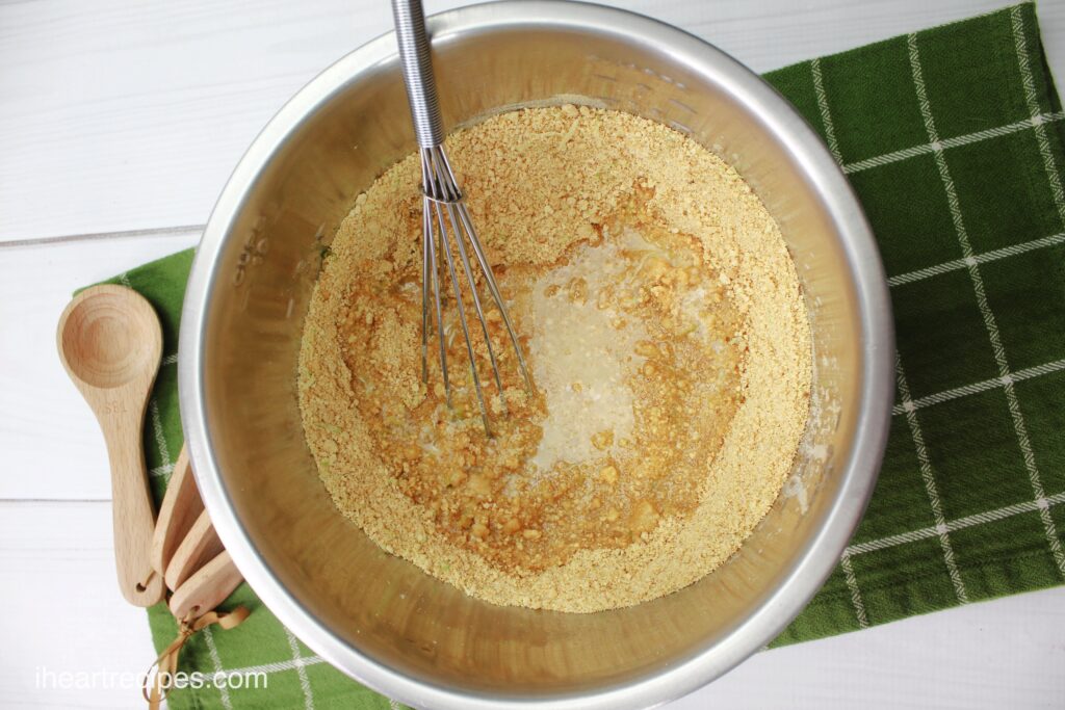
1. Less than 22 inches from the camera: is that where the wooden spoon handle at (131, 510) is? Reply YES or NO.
YES
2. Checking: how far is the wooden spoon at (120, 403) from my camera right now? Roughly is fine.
around 15 inches
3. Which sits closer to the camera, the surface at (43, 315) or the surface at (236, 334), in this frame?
the surface at (236, 334)
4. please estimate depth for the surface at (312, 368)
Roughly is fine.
around 14 inches
